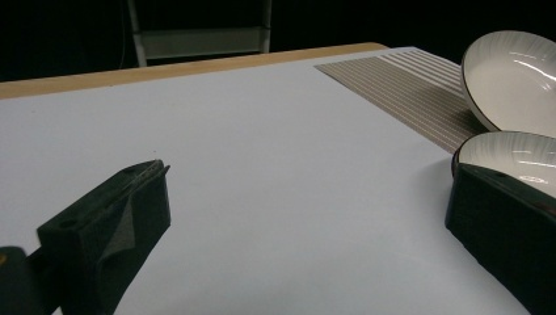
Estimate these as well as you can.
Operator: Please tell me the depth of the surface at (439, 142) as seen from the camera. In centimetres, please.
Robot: 32.5 cm
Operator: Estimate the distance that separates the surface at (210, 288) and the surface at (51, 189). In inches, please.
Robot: 5.9 in
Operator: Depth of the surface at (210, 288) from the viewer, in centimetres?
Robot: 16.9 cm
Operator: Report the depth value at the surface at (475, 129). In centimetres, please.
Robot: 35.5 cm
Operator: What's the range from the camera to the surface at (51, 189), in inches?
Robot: 8.4 in
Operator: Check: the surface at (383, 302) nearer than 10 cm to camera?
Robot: no
